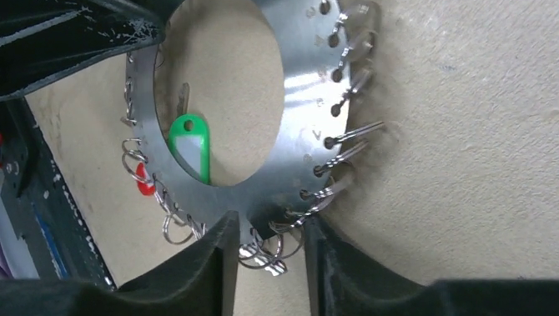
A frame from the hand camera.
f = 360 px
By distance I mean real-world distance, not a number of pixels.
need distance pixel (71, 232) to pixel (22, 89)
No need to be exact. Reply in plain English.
About 0.18 m.

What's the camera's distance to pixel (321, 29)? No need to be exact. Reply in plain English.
0.13 m from the camera.

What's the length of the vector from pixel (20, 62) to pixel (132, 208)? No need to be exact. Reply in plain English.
approx 0.12 m

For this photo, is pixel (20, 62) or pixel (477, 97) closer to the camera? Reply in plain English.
Pretty sure it's pixel (477, 97).

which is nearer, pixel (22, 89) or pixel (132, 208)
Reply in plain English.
The closer one is pixel (22, 89).

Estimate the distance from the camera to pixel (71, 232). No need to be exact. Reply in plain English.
Looks like 0.30 m.

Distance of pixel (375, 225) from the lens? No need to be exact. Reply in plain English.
Depth: 0.14 m.

